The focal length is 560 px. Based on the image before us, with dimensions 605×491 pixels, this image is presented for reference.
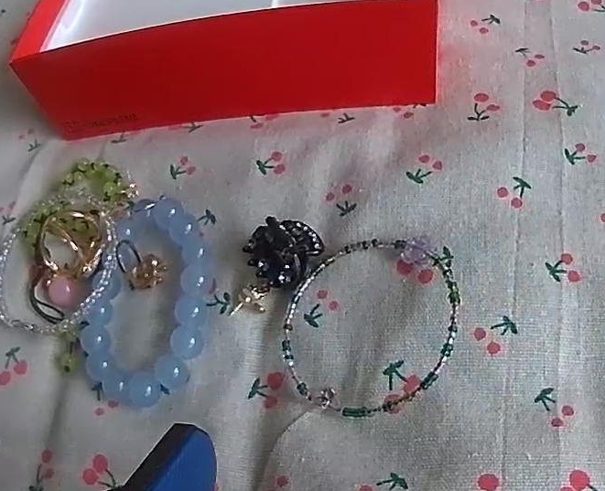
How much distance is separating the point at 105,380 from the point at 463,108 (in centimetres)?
17.2

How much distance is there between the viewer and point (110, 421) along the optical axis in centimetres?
18.6

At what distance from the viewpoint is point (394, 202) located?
19.8cm

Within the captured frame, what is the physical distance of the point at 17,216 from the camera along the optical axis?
236 mm

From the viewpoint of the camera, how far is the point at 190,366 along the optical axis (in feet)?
0.62

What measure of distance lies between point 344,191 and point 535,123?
7.9cm

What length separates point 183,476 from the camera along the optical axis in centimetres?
9.9

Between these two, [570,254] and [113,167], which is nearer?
[570,254]

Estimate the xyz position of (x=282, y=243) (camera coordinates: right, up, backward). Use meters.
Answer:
(-0.007, 0.001, -0.192)

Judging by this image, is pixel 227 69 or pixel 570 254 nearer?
pixel 570 254

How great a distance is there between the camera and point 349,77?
0.701ft

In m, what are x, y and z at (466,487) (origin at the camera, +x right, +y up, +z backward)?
(0.044, -0.070, -0.145)

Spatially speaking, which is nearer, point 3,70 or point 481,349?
point 481,349

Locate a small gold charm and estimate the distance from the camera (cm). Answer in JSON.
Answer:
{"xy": [253, 302], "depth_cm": 19.7}

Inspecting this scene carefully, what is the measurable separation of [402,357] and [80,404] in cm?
11.8

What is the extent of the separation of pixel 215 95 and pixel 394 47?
76 mm

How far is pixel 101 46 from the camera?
0.20m

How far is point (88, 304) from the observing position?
0.21 metres
